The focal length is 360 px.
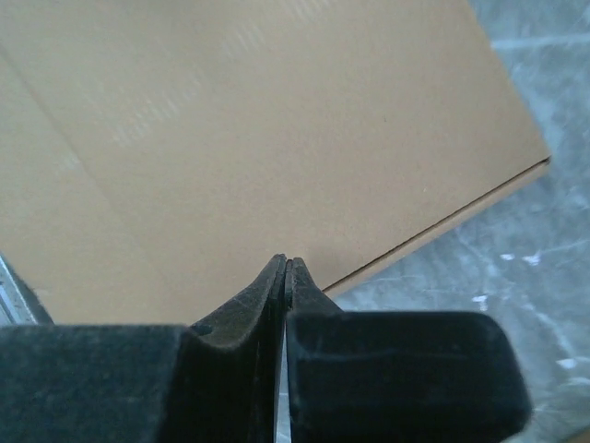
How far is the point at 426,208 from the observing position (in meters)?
0.163

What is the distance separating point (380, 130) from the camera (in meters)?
0.158

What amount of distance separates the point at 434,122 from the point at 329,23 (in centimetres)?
6.1

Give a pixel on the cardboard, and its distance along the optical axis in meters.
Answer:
(258, 120), 0.160 meters

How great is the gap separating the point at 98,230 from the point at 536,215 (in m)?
0.248

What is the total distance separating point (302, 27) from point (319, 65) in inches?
0.68

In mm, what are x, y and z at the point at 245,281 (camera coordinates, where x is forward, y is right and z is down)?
(174, -27, 30)

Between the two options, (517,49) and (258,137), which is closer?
(258,137)

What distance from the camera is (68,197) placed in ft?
0.561

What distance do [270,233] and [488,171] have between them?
0.332ft

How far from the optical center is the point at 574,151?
0.701ft

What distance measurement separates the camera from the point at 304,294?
0.099 metres

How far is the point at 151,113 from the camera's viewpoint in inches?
6.40

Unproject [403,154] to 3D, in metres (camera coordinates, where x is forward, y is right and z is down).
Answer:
(0.159, 0.045, -0.028)

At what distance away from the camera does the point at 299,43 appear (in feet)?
0.503

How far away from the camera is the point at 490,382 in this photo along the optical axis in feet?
0.099

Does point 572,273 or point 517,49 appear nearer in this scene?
point 517,49

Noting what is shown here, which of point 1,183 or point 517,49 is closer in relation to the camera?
point 1,183
